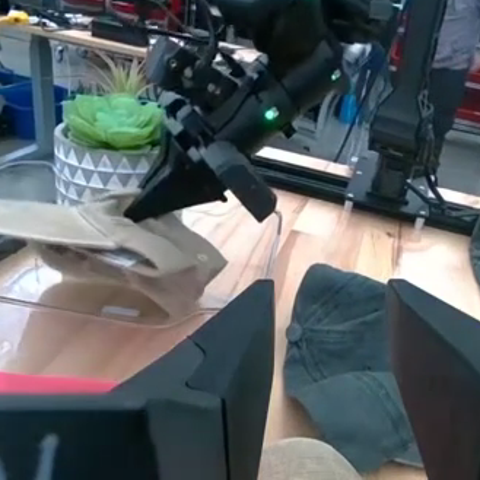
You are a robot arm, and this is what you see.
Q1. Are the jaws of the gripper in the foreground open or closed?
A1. Open

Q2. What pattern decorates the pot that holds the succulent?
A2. Rows of triangles

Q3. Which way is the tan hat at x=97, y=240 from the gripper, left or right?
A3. left

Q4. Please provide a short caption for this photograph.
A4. A black robotic arm grips a cap above a wooden table in a workshop.

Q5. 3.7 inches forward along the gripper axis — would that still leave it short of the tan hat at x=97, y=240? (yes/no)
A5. Yes

